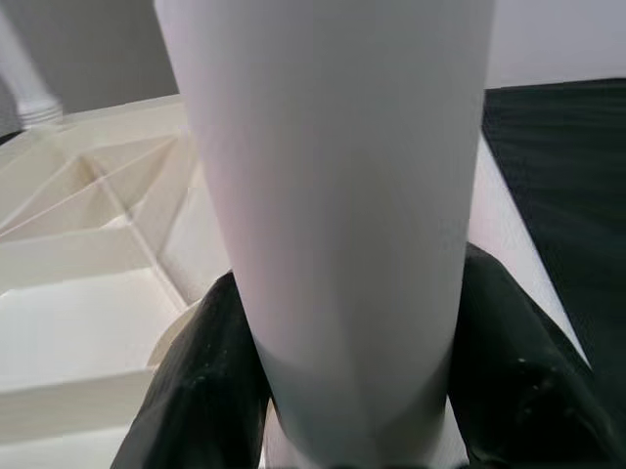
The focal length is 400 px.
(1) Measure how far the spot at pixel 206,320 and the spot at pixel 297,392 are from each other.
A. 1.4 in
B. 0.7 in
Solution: B
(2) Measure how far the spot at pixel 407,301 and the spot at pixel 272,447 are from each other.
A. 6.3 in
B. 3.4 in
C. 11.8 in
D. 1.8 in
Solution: D
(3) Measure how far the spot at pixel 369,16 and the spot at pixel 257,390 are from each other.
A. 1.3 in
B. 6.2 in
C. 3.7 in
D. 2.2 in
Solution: D
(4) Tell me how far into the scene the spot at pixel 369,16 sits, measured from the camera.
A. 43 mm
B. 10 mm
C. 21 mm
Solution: A
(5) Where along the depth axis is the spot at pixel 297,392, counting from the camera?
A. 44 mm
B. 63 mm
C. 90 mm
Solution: B
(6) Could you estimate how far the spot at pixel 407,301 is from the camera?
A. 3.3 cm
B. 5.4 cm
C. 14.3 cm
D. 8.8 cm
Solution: B
